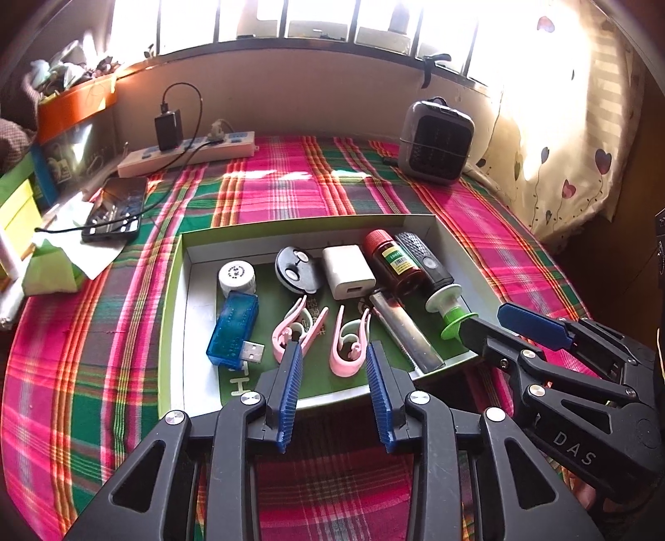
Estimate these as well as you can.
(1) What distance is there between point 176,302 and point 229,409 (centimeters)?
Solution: 11.2
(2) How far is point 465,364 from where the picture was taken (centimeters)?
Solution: 14.5
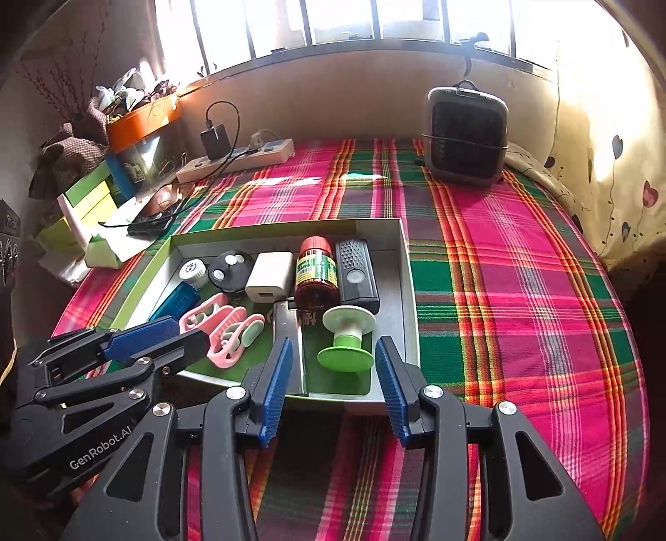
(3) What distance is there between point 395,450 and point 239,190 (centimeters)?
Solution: 36.8
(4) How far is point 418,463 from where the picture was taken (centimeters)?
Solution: 11.1
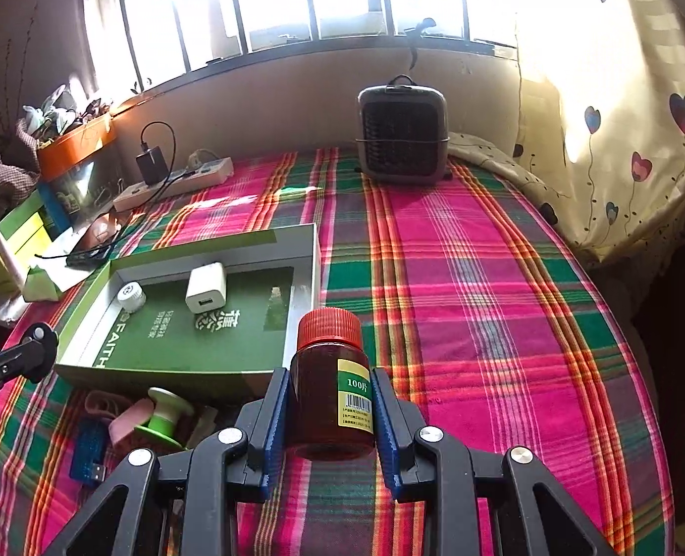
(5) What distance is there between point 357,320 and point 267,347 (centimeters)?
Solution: 10.6
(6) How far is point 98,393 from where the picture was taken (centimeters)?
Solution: 16.2
